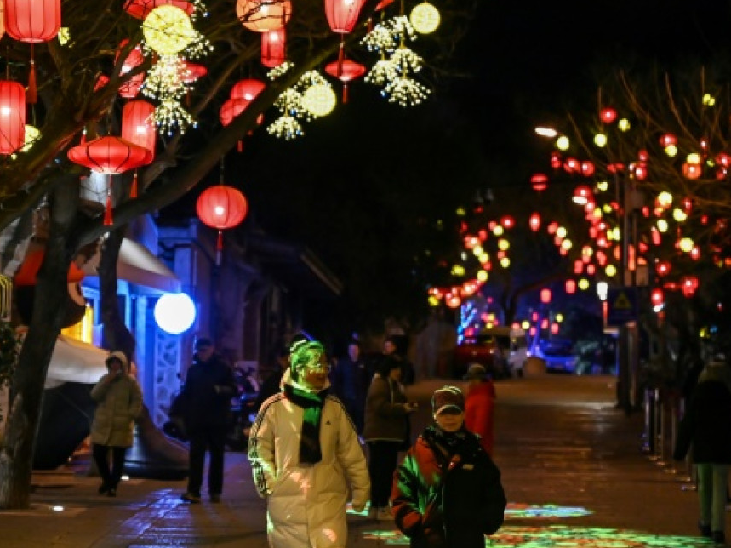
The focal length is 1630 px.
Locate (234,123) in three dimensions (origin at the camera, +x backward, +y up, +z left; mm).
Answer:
(-16958, 1562, 1363)

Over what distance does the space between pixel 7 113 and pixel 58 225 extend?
328 cm

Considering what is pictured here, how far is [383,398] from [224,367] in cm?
224

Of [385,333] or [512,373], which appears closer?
[385,333]

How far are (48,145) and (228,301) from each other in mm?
25343

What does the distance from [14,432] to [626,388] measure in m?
31.8

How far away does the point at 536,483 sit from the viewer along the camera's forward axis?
22.4 metres

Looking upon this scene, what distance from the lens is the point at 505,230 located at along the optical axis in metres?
64.9

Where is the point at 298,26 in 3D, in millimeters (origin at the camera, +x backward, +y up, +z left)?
(-17932, 2716, 739)

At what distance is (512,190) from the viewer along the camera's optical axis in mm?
65588

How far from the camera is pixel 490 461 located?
8.86 m

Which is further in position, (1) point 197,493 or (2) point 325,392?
(1) point 197,493

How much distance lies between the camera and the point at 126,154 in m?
14.5

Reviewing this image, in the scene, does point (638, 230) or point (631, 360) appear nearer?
point (638, 230)

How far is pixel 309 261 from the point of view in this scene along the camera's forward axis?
128 ft

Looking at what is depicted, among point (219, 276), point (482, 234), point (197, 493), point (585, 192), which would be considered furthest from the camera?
point (482, 234)

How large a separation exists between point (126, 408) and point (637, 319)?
2307 centimetres

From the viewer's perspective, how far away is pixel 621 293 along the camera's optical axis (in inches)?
1642

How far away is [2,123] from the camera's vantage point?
13.4 meters

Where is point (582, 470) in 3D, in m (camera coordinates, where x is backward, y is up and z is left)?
(-24.88, -3.01, -3.32)

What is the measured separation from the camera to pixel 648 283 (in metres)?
38.9

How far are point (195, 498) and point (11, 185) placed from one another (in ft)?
22.7

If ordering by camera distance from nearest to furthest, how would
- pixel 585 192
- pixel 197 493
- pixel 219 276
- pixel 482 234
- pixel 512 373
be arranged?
pixel 197 493 < pixel 219 276 < pixel 585 192 < pixel 482 234 < pixel 512 373
